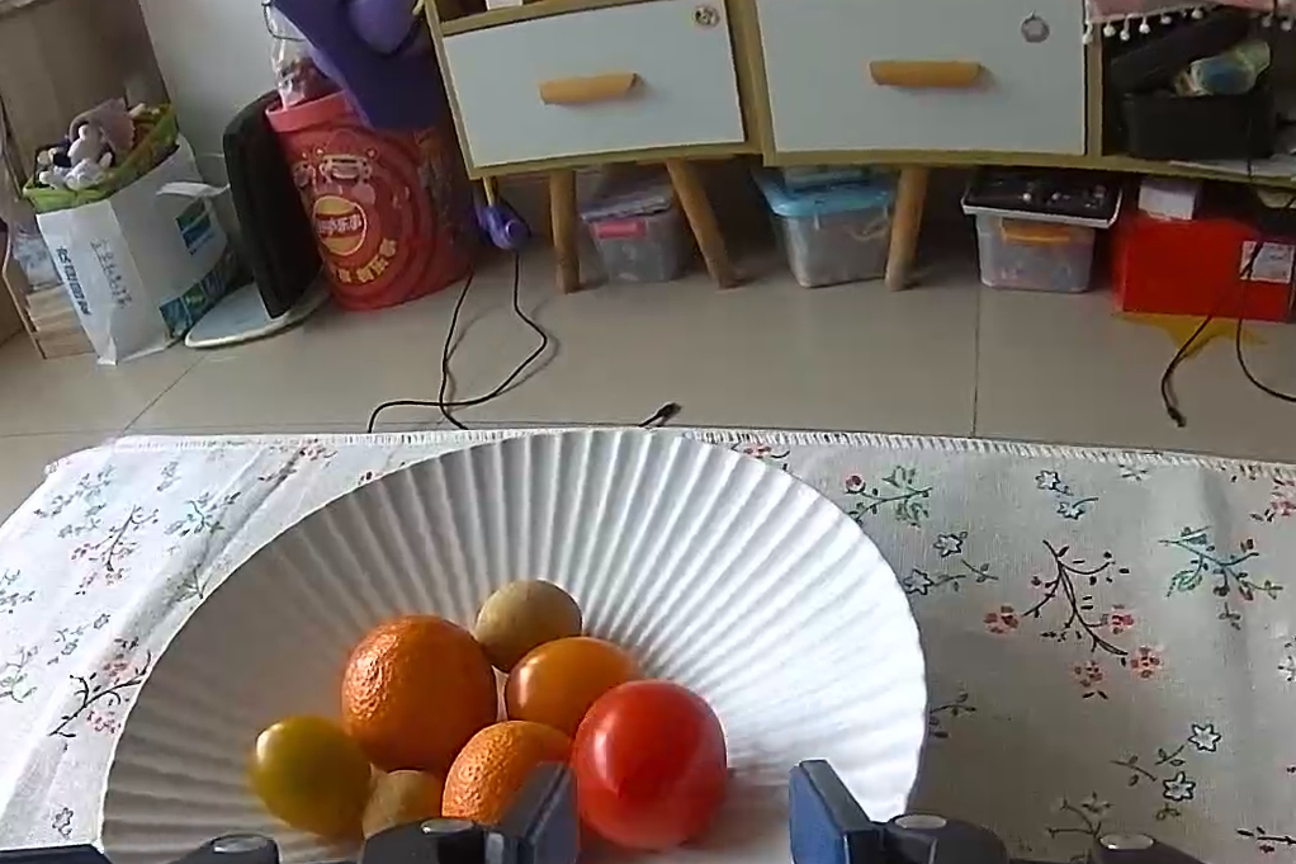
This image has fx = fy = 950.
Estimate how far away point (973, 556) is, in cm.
28.5
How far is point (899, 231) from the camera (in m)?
1.063
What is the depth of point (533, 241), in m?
1.235
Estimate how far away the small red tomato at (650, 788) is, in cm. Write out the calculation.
Actual size ≈ 3.6 cm
Edges: (650, 681), (650, 849)
Size in the image = 849 - 681 = 168 px
Depth = focal length * actual size / size in the image = 950 * 3.6 / 168 = 20.4 cm
